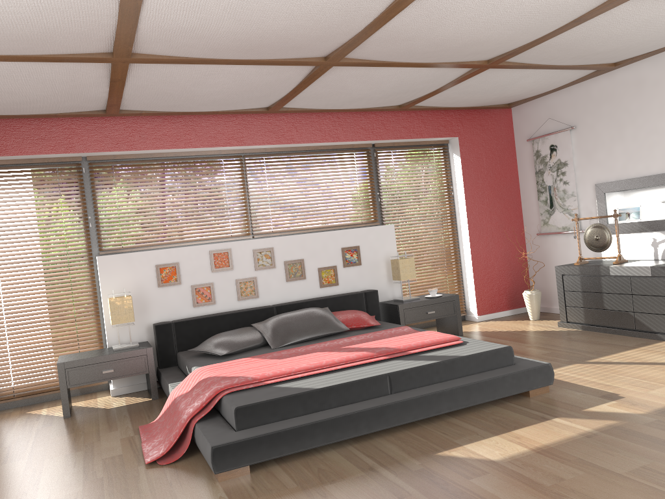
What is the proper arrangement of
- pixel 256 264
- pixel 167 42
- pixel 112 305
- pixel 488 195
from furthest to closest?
pixel 488 195, pixel 256 264, pixel 112 305, pixel 167 42

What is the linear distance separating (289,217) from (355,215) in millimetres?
729

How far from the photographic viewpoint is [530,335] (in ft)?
17.9

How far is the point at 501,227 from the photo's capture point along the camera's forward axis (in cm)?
670

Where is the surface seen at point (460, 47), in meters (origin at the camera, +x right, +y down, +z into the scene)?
(0.88, -1.38, 3.93)

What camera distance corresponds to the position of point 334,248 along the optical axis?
18.9 feet

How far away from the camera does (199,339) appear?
5028 mm

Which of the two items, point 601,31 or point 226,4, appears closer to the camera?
point 226,4

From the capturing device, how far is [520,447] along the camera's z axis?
2.84 m

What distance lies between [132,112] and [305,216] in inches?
78.6

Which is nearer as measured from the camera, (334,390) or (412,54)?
(334,390)

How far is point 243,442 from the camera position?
2.87 meters

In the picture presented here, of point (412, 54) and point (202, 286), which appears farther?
point (202, 286)

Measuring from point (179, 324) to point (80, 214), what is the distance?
53.6 inches

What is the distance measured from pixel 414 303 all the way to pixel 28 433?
3401 mm

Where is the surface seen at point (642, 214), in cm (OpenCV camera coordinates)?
(304, -35, 565)

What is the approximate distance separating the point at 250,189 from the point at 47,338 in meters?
2.29

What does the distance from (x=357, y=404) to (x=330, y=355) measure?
0.64 metres

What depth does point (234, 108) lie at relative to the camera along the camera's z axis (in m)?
5.11

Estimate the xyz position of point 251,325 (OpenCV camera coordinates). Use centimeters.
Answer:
(-68, 64, 488)

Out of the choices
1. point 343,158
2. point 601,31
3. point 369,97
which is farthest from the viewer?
point 343,158

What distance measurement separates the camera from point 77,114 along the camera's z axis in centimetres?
468

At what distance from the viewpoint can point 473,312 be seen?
6607mm
